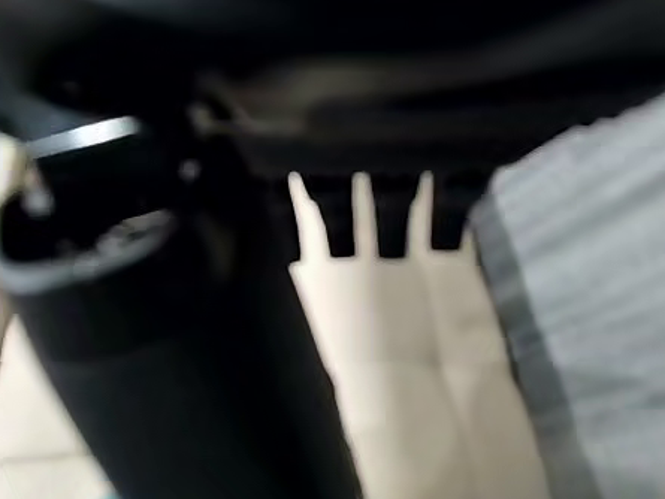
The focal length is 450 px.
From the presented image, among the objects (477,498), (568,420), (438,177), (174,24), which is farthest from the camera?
(568,420)

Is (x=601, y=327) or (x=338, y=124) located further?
(x=601, y=327)

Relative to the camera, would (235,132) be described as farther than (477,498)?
No

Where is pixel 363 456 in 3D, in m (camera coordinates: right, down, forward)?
(0.031, 0.203, 0.437)

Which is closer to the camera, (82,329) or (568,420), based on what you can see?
(82,329)

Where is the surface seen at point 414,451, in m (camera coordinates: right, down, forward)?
(0.085, 0.209, 0.454)

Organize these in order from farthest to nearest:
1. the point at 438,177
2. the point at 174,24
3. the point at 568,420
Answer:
the point at 568,420
the point at 438,177
the point at 174,24

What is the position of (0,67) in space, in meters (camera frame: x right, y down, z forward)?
(-0.038, -0.021, 0.057)

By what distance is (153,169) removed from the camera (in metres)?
0.065

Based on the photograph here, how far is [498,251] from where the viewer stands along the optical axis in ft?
2.371

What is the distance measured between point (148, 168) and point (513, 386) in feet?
1.992

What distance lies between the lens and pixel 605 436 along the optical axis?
571 mm

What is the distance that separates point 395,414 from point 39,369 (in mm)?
439

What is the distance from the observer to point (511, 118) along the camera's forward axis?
5.9 centimetres

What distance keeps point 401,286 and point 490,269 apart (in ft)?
0.749

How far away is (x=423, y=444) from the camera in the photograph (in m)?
0.462

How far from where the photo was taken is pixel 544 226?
2.398 feet

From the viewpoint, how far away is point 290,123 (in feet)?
0.208

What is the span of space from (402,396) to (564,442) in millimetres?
300

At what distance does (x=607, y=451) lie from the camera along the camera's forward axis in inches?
22.24

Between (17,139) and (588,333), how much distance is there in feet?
2.329

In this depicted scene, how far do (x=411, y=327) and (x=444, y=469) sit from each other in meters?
0.156

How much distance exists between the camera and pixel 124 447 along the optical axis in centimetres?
7.4
